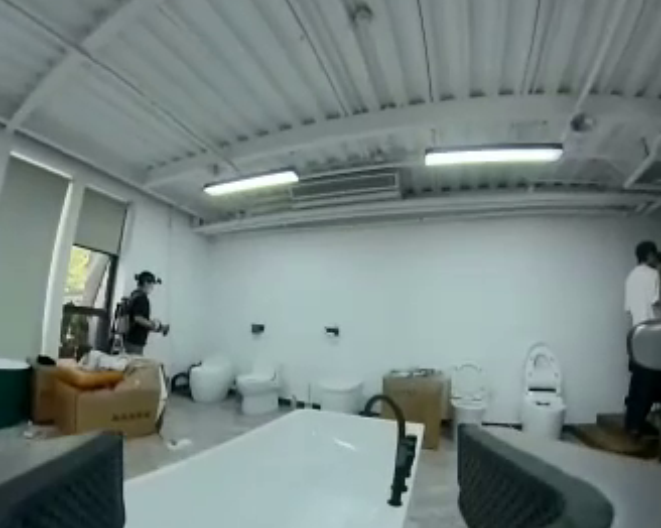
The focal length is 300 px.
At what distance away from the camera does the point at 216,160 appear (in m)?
2.907

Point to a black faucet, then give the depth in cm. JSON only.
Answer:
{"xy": [404, 450], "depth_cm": 75.0}

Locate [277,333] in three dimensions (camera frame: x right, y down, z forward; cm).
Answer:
(-71.3, 94.0, 397.5)

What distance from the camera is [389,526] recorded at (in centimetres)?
62.3

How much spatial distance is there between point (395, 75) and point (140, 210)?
3339 millimetres

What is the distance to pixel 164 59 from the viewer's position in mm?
1773

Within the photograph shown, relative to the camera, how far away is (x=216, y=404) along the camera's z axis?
3.426 metres

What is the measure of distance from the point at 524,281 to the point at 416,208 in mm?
1497

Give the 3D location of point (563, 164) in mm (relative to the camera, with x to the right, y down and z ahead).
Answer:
(2502, -1089, 2849)

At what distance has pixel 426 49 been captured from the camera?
1.799 m

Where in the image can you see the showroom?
(136,317)

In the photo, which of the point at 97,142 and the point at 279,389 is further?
the point at 279,389

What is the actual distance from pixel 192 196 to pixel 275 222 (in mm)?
1251

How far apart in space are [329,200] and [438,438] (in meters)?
2.771

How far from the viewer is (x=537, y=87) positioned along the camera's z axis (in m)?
1.968

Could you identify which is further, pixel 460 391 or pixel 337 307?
pixel 337 307

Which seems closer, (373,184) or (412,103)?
(412,103)

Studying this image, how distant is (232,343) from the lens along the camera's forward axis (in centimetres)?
412.8

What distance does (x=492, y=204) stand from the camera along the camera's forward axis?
319.6cm
